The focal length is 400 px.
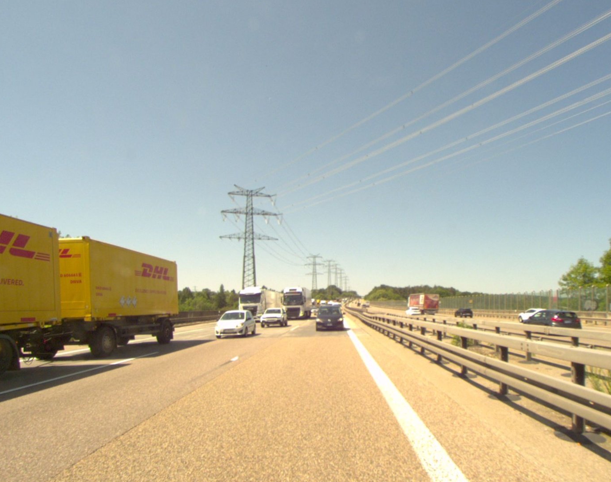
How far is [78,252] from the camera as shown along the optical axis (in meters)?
14.0

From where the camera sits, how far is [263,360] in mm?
12423

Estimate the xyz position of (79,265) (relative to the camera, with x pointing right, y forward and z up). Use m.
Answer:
(-7.21, 13.34, -0.89)

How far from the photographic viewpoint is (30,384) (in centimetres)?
962

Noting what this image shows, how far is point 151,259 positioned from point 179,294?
3.26 meters

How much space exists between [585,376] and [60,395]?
30.1 ft

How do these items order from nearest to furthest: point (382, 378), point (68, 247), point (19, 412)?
point (19, 412) → point (382, 378) → point (68, 247)

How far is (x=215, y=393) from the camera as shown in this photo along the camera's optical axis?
7.69m

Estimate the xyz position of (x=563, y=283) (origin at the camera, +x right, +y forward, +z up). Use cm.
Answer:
(3066, 4635, -513)

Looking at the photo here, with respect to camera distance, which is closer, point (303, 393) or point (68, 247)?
point (303, 393)

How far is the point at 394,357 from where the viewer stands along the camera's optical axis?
39.3 ft

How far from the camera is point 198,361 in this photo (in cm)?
1247

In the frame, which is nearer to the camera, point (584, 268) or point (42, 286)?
point (42, 286)

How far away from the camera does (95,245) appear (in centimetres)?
1388

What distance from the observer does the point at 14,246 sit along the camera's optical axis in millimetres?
10427

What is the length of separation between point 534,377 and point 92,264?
13593 millimetres

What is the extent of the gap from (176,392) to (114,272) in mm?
8280

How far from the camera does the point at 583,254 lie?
147 feet

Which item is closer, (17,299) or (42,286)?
(17,299)

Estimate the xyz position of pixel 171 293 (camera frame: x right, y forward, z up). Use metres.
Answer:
(-6.41, 19.54, -2.64)

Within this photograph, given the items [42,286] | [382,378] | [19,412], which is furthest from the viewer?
[42,286]

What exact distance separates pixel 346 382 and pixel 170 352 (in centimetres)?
978

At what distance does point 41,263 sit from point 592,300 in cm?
4302
